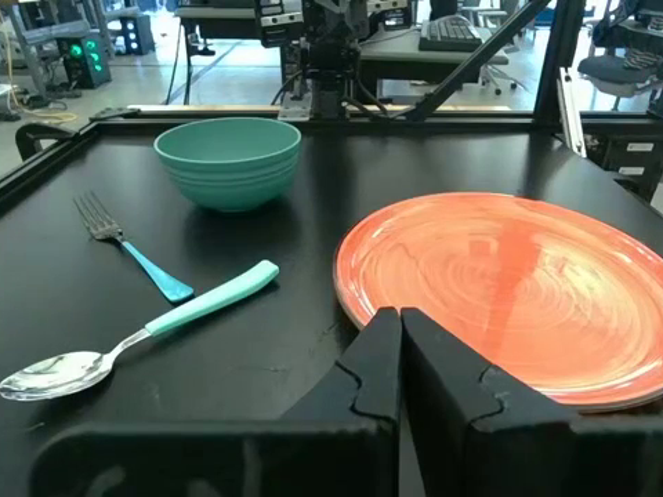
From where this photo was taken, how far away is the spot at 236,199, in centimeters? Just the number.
45.6
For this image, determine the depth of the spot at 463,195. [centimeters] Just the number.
44.3
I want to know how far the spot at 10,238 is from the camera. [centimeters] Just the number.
45.2
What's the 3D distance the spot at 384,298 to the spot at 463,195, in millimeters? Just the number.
169
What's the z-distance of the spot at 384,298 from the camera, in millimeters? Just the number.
335
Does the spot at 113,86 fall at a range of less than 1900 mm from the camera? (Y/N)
N.
